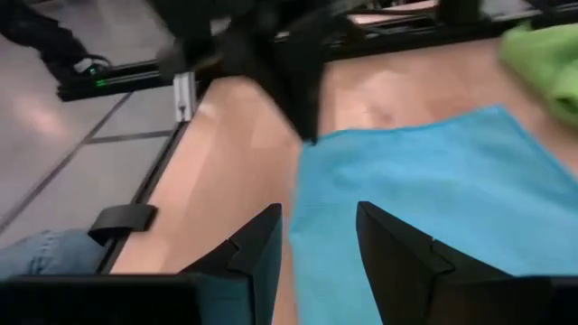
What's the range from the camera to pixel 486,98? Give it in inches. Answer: Somewhere near 11.6 in.
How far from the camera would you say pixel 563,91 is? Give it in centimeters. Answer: Somewhere near 22.8 cm.
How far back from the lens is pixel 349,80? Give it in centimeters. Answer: The camera is 37.2 cm from pixel 349,80.
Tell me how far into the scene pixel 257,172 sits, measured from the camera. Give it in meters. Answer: 0.279 m.
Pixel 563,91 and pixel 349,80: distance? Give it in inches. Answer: Roughly 8.1 in.
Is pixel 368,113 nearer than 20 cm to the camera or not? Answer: No
